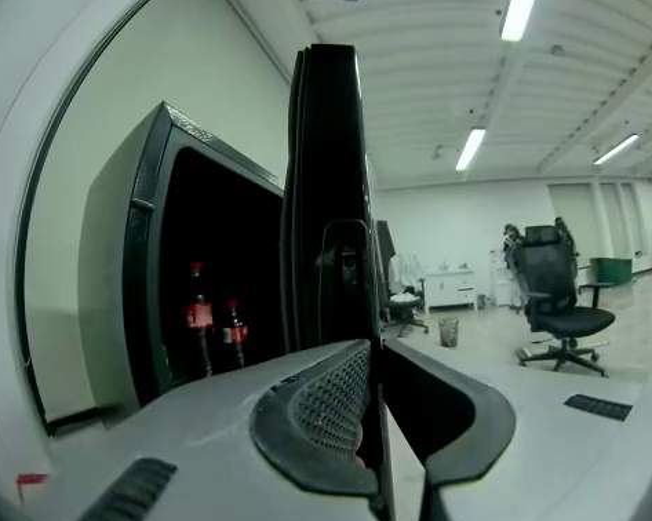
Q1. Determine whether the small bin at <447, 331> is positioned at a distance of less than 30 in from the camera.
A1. No

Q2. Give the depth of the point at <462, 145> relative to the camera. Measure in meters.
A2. About 2.784 m

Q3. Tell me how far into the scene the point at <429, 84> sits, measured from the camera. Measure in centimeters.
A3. About 171.9 cm

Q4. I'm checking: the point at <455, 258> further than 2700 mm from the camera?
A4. Yes

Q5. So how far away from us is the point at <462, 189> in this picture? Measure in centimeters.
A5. About 381.9 cm

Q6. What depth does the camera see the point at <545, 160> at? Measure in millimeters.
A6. About 2602 mm

